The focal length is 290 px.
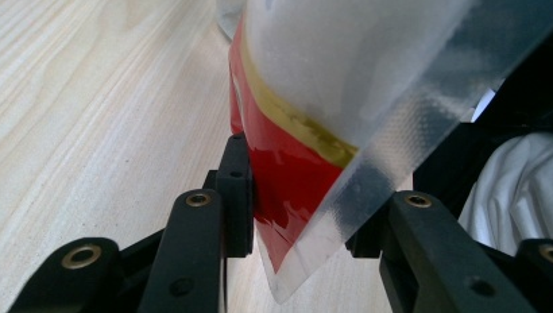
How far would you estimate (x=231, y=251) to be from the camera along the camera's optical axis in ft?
0.288

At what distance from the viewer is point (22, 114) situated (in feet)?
0.573

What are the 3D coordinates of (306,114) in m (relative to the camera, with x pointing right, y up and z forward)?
(0.008, 0.011, 0.073)

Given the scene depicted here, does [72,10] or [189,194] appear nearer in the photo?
[189,194]

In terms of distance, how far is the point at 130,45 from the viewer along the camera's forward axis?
0.220 metres

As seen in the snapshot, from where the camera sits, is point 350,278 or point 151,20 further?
point 151,20

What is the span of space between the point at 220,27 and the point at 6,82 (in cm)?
15.2

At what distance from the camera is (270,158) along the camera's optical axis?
0.086 m

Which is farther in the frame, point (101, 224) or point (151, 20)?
point (151, 20)

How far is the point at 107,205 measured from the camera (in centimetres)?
16.0

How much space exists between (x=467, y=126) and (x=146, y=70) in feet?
1.252

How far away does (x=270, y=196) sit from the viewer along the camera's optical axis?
0.091 metres

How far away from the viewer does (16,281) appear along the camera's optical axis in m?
0.134

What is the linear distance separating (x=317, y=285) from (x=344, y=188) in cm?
11.3

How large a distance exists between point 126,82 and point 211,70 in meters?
0.061

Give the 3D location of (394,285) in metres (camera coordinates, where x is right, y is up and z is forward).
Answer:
(0.029, -0.031, 0.071)

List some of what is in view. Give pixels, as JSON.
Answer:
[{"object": "bag", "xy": [339, 76]}]

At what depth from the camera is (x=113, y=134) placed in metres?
0.182
